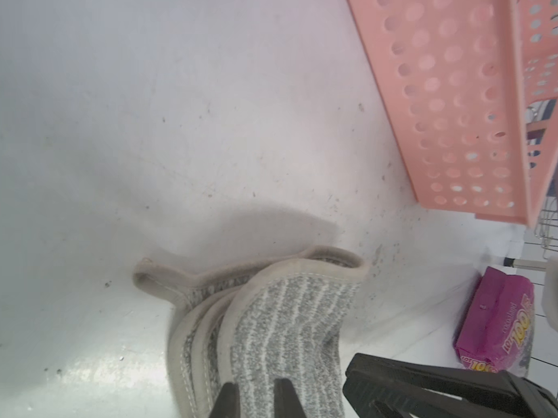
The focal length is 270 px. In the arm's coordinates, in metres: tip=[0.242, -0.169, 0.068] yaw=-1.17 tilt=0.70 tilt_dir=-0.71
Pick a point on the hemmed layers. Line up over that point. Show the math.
Hemmed layers: at (287, 330)
Where the gripper would land: (180, 331)
Gap right in the picture ~ 0.056 m
Gap up in the picture ~ -0.011 m
Picture right, in the arm's axes = (cos(yaw), sin(yaw)) = (cos(-1.17), sin(-1.17)) = (0.390, -0.921)
Picture up, in the arm's axes = (-sin(yaw), cos(yaw)) = (0.921, 0.390)
Move = gap right * picture right + gap up * picture up = 0.056 * (0.390, -0.921) + (-0.011) * (0.921, 0.390) = (0.012, -0.056) m
Target = tip + move = (0.242, -0.169) + (0.012, -0.056) = (0.254, -0.225) m
Distance to move = sqrt(0.012**2 + (-0.056)**2) = 0.057 m
Lined up before moving (within 0.02 m)? 0.057 >= 0.02, so no
